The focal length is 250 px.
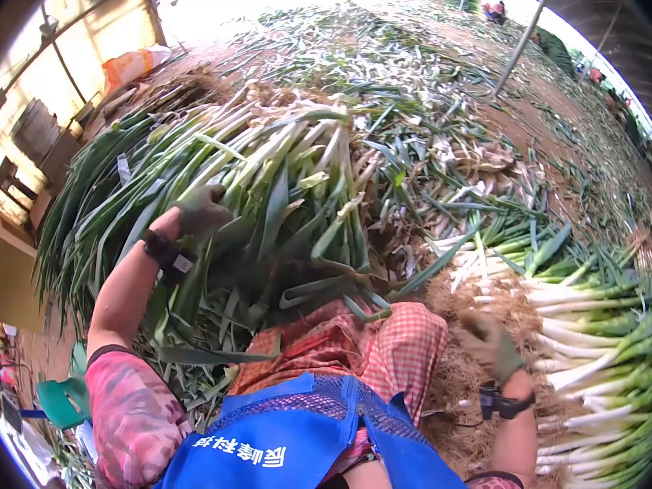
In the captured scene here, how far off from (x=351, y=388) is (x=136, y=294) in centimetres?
35.9

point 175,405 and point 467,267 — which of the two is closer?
point 175,405

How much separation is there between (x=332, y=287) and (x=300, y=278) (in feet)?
0.26

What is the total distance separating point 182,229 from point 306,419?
0.31 metres

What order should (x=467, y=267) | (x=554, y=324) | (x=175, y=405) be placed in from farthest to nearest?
(x=467, y=267) → (x=554, y=324) → (x=175, y=405)

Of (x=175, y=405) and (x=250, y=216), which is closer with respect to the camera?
(x=175, y=405)

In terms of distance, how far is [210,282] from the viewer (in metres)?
0.47

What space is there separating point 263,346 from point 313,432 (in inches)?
14.65

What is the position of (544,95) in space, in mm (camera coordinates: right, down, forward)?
(3012, -2132, 1972)

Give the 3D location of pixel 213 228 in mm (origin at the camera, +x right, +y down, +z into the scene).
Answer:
(-191, -28, 395)

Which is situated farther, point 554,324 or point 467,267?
point 467,267

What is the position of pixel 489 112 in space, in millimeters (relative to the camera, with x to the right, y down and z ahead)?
(1238, -1029, 1425)

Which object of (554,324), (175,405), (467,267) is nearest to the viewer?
(175,405)

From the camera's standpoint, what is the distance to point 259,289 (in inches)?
19.50

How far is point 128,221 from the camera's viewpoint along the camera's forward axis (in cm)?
45.4

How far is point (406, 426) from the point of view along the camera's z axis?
0.820ft

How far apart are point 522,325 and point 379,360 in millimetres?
347

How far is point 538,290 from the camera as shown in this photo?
1.588 feet

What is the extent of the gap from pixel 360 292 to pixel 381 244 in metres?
0.37

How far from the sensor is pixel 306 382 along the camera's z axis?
0.33 metres

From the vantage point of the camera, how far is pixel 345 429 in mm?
207

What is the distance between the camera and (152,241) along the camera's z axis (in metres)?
0.29

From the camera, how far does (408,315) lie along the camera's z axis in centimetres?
52.1
